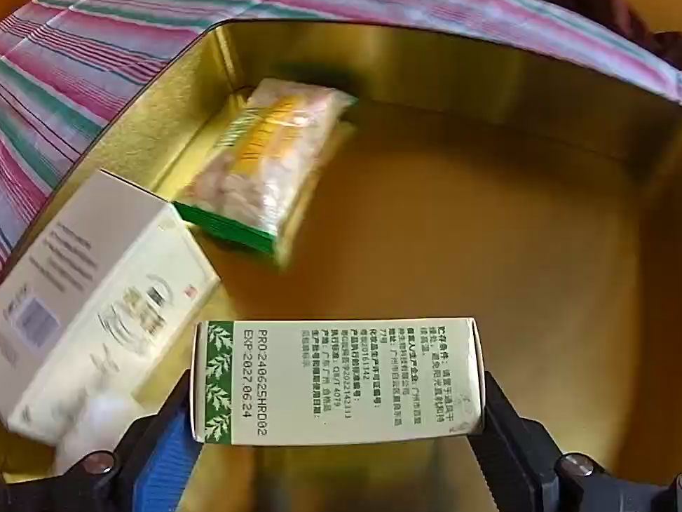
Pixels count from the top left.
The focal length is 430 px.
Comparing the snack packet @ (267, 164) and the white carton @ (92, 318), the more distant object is the snack packet.
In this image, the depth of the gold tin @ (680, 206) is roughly 15.9 cm.
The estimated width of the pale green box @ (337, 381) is 2.9 cm.
